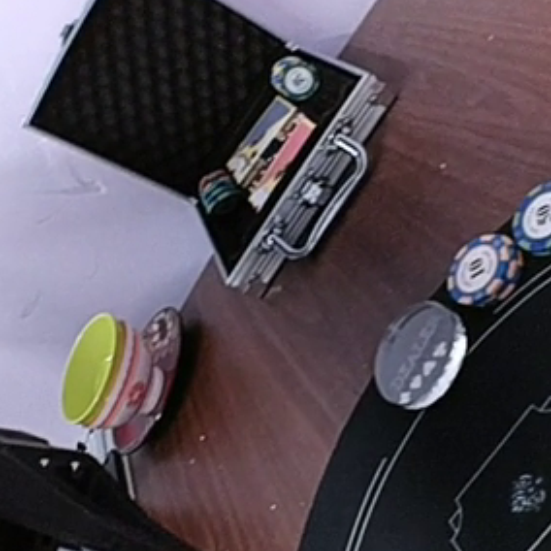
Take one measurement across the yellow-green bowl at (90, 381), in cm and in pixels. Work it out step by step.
Physical span ≈ 11.0 cm
Opposite edges: (77, 424), (106, 315)
Span in the image = sqrt((106 - 77)^2 + (424 - 315)^2) = 113 px
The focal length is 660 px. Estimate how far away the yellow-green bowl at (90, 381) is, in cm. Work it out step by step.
Depth = focal length * physical span / span in the image = 660 * 11.0 / 113 = 64.2 cm
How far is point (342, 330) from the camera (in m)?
0.438
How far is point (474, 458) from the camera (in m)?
0.308
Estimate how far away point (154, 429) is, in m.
0.621
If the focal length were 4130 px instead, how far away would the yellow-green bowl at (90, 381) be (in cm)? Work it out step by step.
Depth = focal length * physical span / span in the image = 4130 * 11.0 / 113 = 402.0 cm
